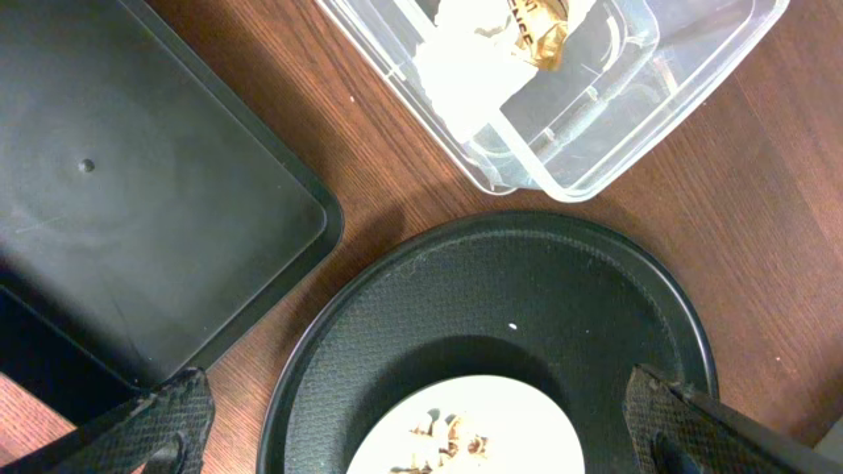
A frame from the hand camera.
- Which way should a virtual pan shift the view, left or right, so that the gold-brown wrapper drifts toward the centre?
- right
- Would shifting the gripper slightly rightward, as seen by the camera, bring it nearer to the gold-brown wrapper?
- yes
